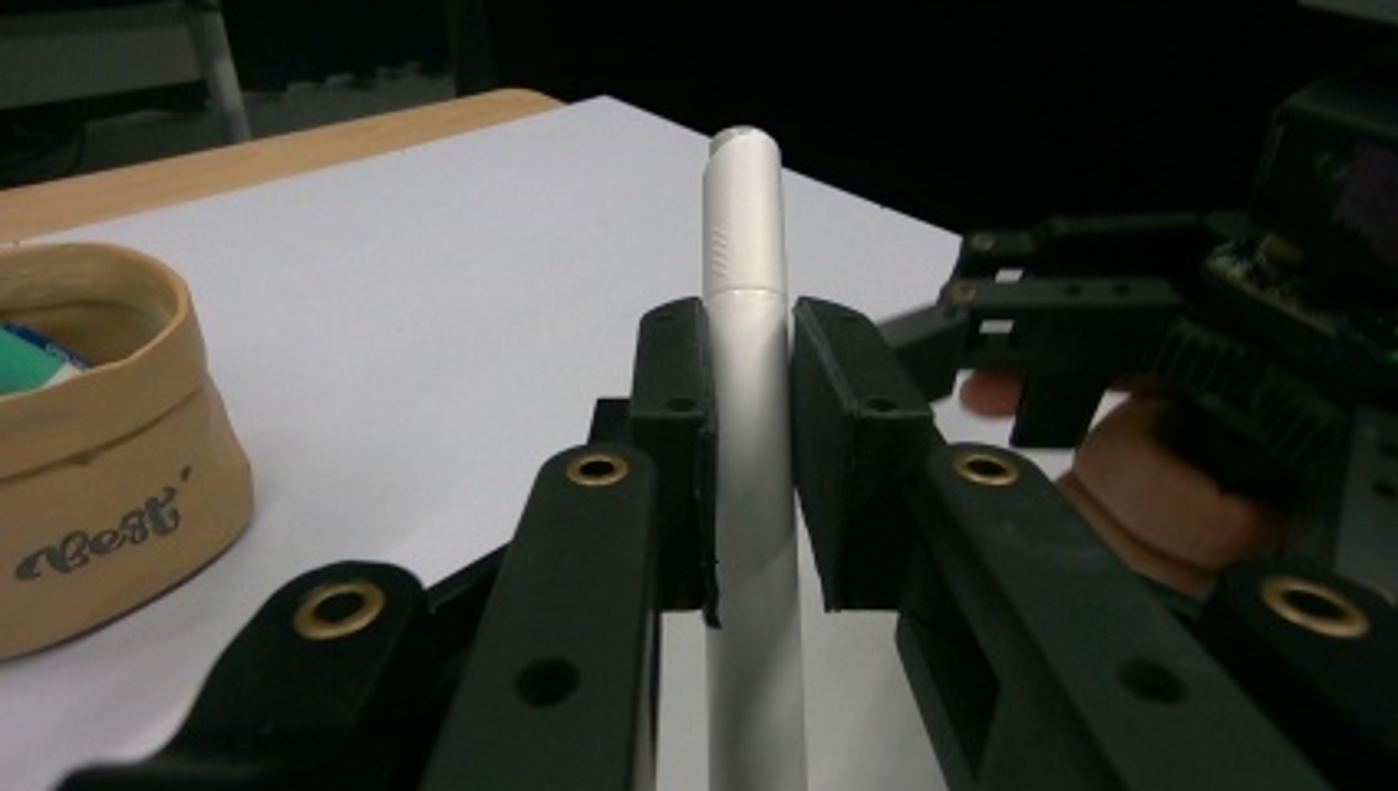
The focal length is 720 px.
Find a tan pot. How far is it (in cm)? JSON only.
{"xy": [123, 459], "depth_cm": 17.0}
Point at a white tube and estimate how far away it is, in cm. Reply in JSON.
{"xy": [753, 641], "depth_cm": 9.3}
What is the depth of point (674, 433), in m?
0.080
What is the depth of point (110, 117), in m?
1.555
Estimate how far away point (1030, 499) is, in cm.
6.9
